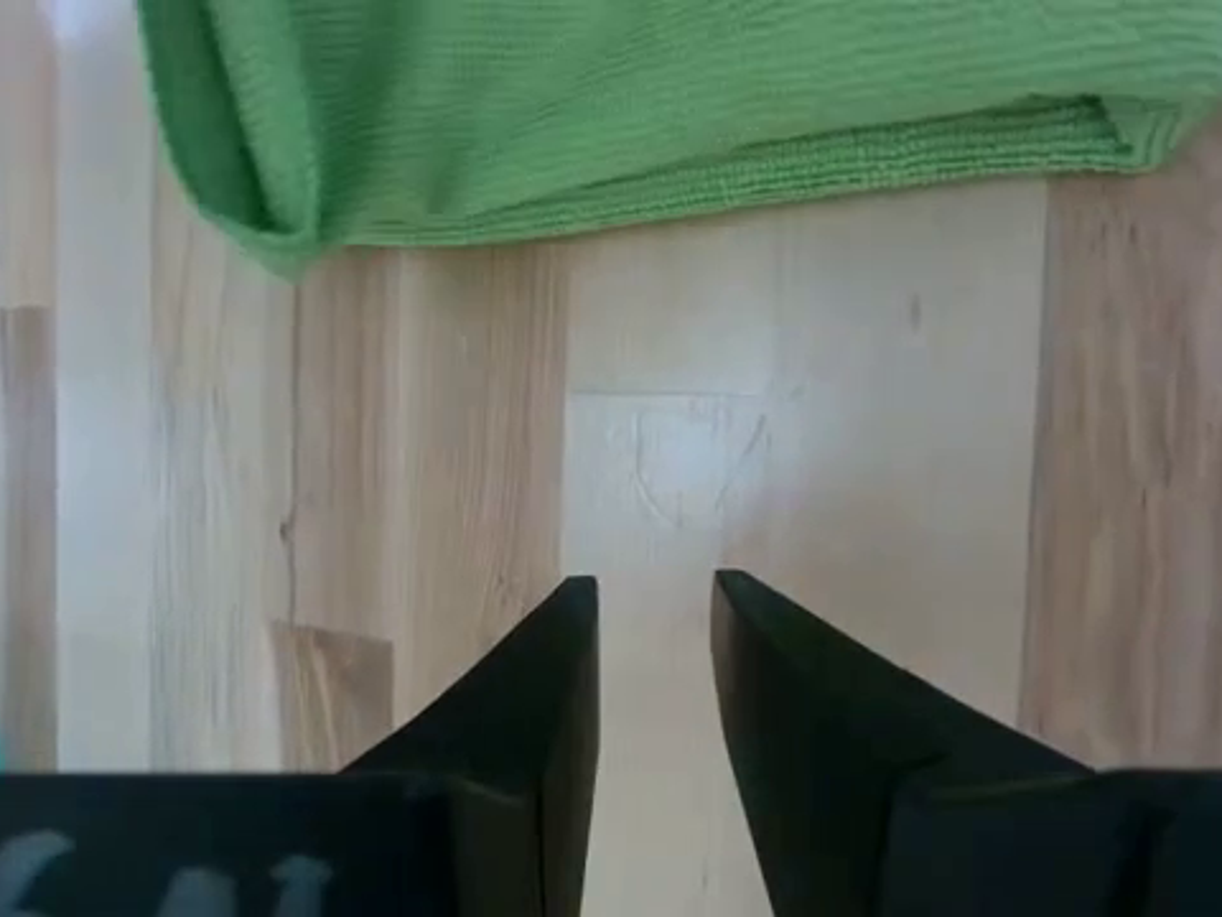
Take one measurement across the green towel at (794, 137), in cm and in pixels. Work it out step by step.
True span ≈ 18.4 cm
Edges: (166, 137), (1179, 137)
Span in the image = 1179 - 166 = 1013 px
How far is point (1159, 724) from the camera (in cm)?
13.9
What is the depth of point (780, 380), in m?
0.165
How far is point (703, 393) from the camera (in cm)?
17.2
